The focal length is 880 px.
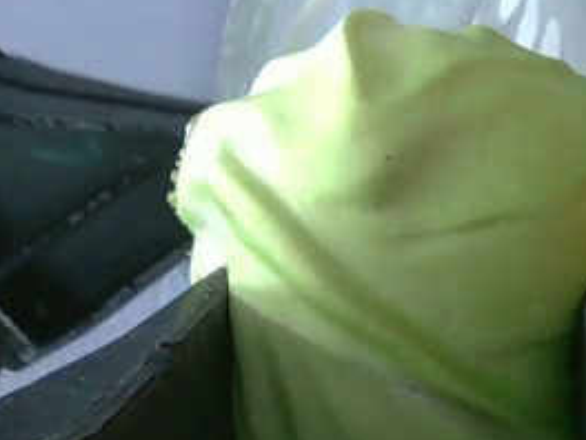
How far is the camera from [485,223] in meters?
0.118

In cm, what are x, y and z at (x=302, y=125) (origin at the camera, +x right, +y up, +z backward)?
(0.2, 1.4, -12.6)

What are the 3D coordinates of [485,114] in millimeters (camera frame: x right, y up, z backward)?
(28, 15, -123)

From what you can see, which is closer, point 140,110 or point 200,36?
point 140,110

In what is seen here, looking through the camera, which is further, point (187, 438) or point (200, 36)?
point (200, 36)

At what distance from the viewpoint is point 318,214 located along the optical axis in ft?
0.400

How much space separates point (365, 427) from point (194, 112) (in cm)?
12.1

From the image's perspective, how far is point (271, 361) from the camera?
12.6 centimetres

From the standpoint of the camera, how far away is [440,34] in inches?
5.32

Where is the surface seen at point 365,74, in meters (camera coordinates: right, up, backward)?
(0.010, 0.021, -0.126)

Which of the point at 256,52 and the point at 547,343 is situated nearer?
the point at 547,343

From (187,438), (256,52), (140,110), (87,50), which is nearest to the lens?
(187,438)

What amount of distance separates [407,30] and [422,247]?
0.038 m

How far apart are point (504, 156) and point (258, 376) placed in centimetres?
4.7

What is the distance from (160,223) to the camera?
226mm

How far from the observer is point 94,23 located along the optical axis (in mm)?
720

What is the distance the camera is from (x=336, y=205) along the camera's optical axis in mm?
121

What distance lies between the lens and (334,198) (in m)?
0.121

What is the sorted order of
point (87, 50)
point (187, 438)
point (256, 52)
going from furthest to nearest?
1. point (87, 50)
2. point (256, 52)
3. point (187, 438)

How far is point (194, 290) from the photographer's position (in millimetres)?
136

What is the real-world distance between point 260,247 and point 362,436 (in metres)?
0.030

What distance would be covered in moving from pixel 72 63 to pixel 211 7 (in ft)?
0.397
